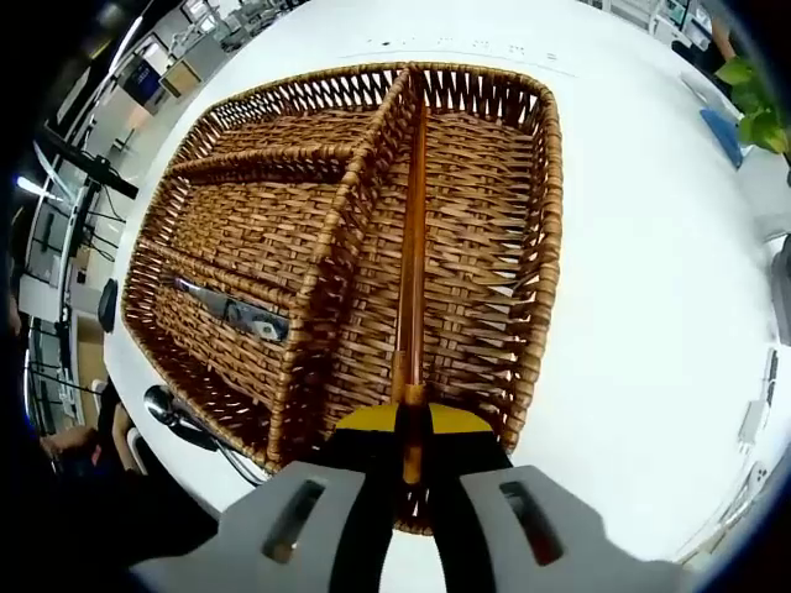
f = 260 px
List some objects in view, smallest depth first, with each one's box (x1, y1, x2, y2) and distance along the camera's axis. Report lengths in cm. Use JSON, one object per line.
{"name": "metal utility knife", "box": [174, 277, 289, 342], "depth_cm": 15.2}
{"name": "brown wicker basket", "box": [122, 63, 562, 471], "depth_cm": 17.2}

